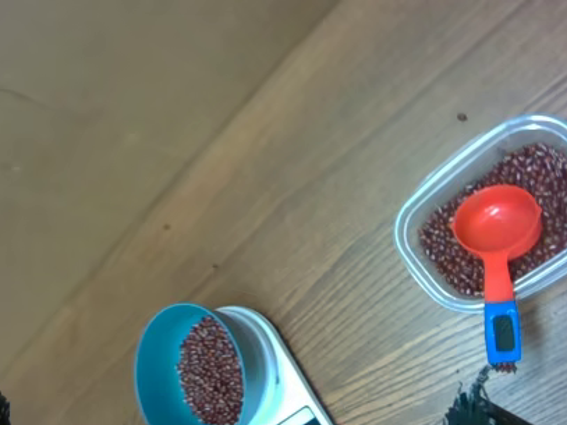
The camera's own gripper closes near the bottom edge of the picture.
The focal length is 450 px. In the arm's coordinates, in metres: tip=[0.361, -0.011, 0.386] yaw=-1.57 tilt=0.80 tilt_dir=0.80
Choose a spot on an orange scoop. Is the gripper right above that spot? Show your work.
Orange scoop: at (495, 225)
Spot straight below the gripper: (491, 323)
Error right in the image: about 0.013 m
Error up in the image: about 0.084 m
Image right, in the arm's axes = (cos(yaw), sin(yaw)) = (cos(-1.57), sin(-1.57)) = (0.001, -1.000)
Image up, in the arm's axes = (-sin(yaw), cos(yaw)) = (1.000, 0.001)
Move = error right * image right + error up * image up = 0.013 * (0.001, -1.000) + 0.084 * (1.000, 0.001) = (0.084, -0.013) m
Target = tip + move = (0.361, -0.011) + (0.084, -0.013) = (0.445, -0.024) m
Distance to move = sqrt(0.084^2 + (-0.013)^2) = 0.085 m
Lined up (within 0.02 m)? 0.085 >= 0.02, so no
